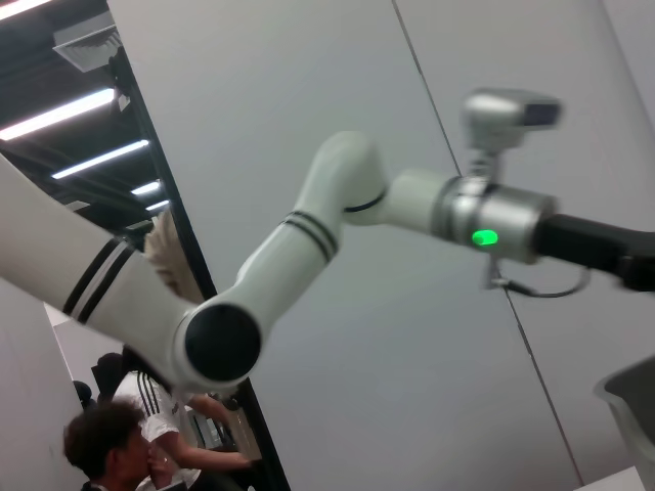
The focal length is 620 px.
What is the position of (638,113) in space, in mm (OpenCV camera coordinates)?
(424, -191, 873)

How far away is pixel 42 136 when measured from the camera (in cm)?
399.3

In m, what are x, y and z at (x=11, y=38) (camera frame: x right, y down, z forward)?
(-1.558, -1.025, 3.027)

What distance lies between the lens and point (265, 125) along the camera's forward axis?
96.9 centimetres

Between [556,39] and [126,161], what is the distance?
415.2 cm

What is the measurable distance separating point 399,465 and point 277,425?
0.650 feet

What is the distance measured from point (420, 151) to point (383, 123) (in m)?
0.071

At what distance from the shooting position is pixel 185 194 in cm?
99.8

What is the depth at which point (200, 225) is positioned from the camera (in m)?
0.995

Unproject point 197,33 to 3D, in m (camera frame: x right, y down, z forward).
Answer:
(-0.215, -0.341, 0.984)

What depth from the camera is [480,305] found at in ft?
3.017

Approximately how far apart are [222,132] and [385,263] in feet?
1.083

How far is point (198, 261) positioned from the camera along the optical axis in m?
1.001

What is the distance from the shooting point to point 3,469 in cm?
227.1

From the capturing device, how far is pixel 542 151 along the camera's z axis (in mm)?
898

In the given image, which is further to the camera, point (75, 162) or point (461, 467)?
point (75, 162)

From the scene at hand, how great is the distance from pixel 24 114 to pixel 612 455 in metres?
3.722

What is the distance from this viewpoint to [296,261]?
0.561 metres

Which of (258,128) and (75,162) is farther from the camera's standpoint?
(75,162)

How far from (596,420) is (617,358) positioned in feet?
0.312

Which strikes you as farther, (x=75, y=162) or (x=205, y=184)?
(x=75, y=162)
